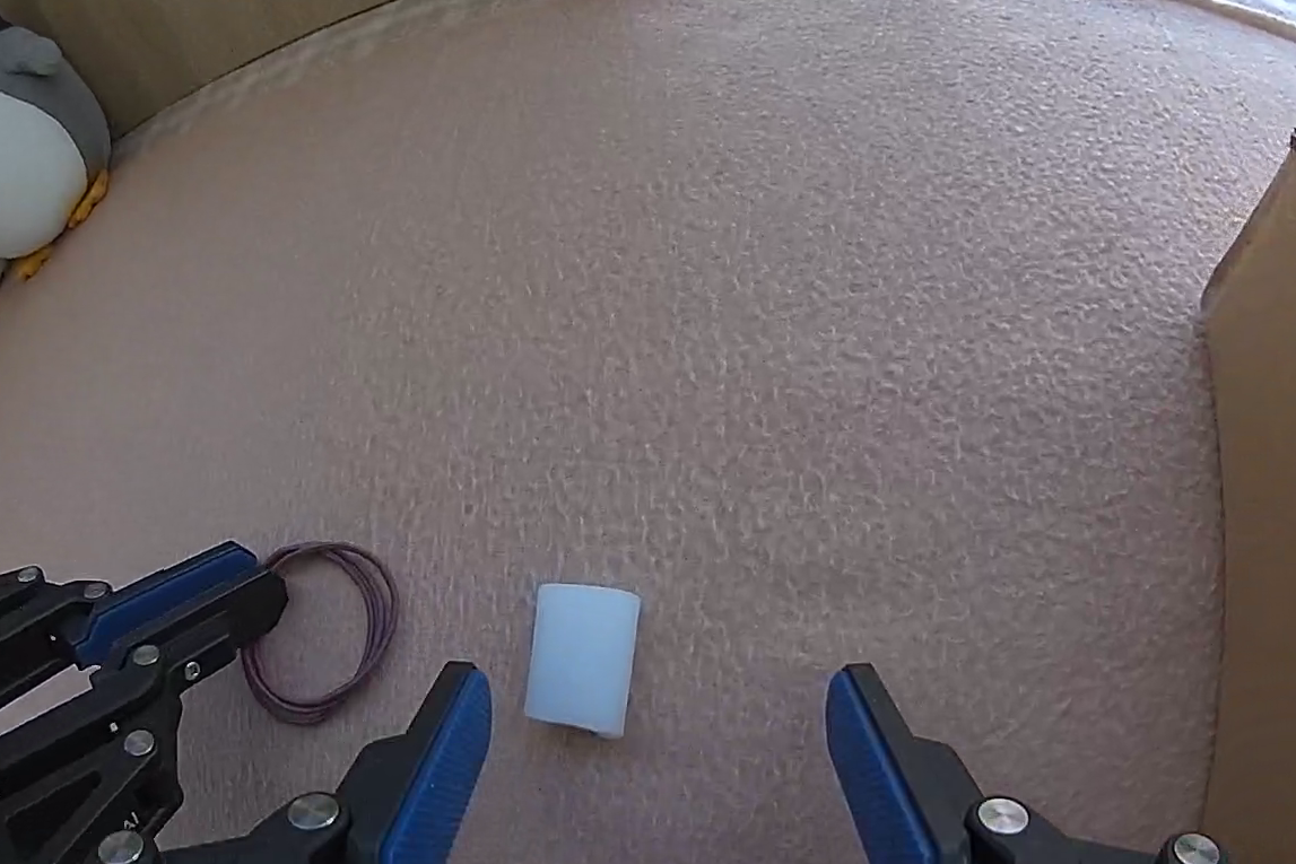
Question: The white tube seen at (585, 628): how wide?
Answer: About 2.0 cm

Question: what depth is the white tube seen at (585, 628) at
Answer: About 13.5 cm

